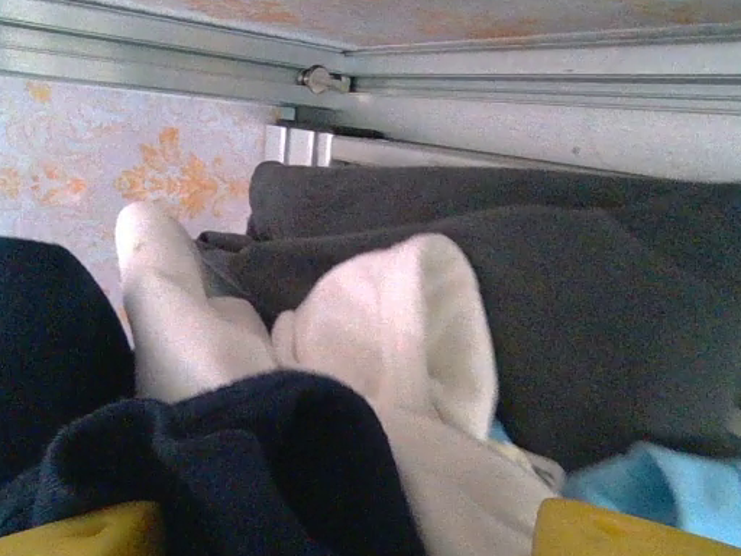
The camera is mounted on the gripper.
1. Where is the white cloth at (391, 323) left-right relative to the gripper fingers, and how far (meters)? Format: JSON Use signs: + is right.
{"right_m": 0.010}
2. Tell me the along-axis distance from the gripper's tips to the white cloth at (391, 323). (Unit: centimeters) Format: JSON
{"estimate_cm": 5.6}
